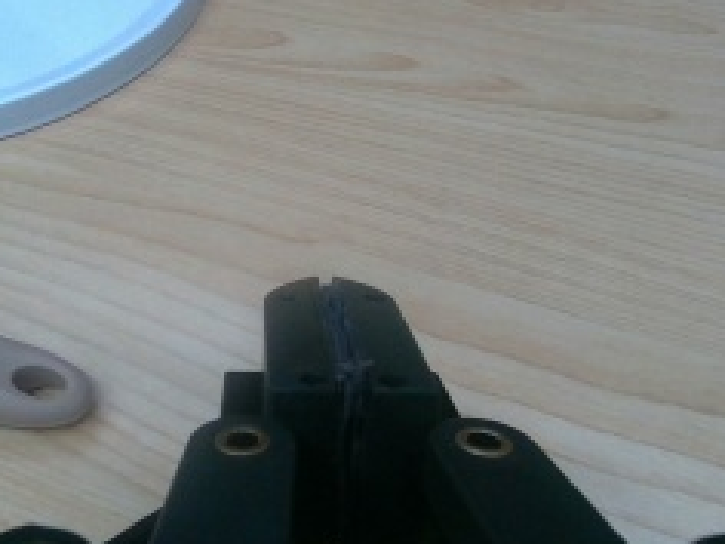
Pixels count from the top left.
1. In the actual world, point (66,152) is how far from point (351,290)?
5.9 inches
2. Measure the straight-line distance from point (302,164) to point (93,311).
3.2 inches
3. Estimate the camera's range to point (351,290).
4.1 inches
